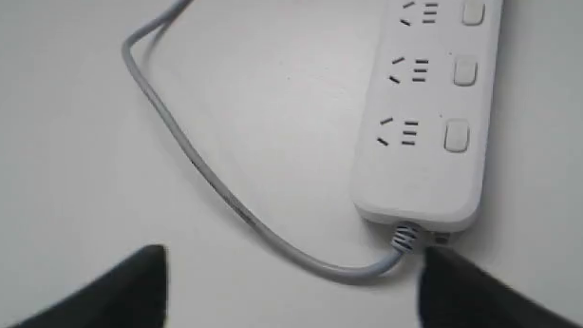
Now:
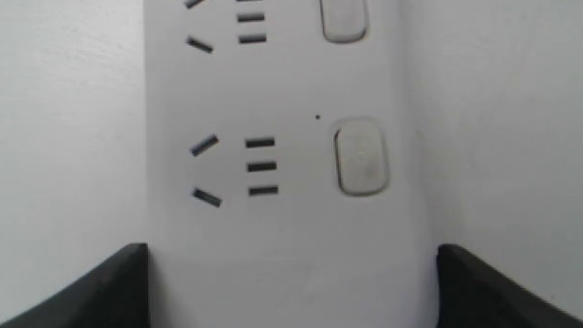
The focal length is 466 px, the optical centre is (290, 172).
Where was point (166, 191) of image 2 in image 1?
[358, 144]
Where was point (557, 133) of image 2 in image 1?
[569, 159]
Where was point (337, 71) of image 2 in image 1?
[440, 106]
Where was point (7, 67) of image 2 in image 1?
[295, 91]
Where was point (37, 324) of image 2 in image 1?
on the gripper
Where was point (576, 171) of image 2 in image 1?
[575, 180]
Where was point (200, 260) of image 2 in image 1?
[366, 172]
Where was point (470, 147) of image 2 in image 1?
[515, 158]
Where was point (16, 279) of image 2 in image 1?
[283, 180]
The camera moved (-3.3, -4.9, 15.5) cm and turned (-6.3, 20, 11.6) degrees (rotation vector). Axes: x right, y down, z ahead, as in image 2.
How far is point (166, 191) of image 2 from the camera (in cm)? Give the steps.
In image 1: (358, 144)
Lens distortion: small
Without the rotation = (358, 144) rotated by (6.3, -20, -11.6) degrees = (182, 94)
Shift in y = 94 − 191 = -97 px
Pixels from centre = 94 − 172 = -78 px
Depth = (focal length × move down − pixels from centre × move ahead) ÷ shift = (466 × (-4.9) − (-78) × 15.5) ÷ (-97) = (-2283.4 − (-1209)) ÷ (-97) = -1074.4 ÷ (-97) = 11.1 cm
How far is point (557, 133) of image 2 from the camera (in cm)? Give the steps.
In image 1: (569, 159)
Lens distortion: small
Without the rotation = (569, 159) rotated by (6.3, -20, -11.6) degrees = (371, 78)
Shift in x = 371 − 557 = -186 px
Pixels from centre = 371 − 290 = 81 px
Depth = (focal length × move right − pixels from centre × move ahead) ÷ shift = (466 × (-3.3) − 81 × 15.5) ÷ (-186) = (-1537.8 − 1255.5) ÷ (-186) = -2793.3 ÷ (-186) = 15.0 cm
